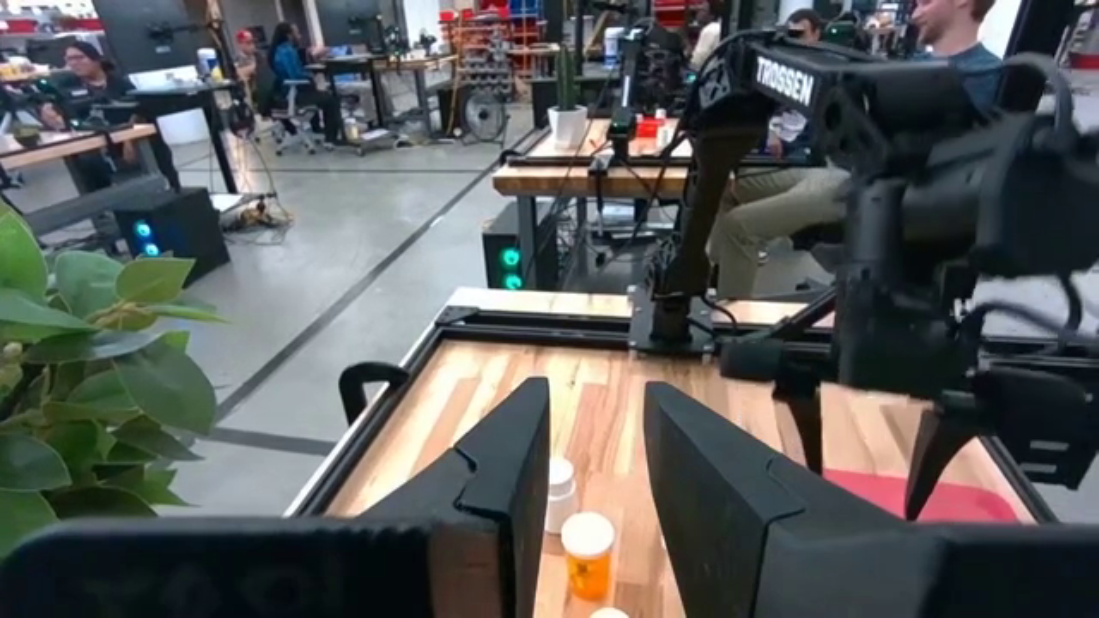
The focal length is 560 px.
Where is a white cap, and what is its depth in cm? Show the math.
Pixel: (589, 529)
Edges: (562, 535), (613, 535)
Span in the image = 613 − 562 = 51 px
Actual span ≈ 4.5 cm
Depth = focal length × actual span ÷ span in the image = 560 × 4.5 ÷ 51 = 49.4 cm
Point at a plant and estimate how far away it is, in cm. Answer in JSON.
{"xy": [105, 385], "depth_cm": 19.3}
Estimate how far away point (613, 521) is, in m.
0.576
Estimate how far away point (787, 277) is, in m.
2.359
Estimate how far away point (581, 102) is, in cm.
235.8
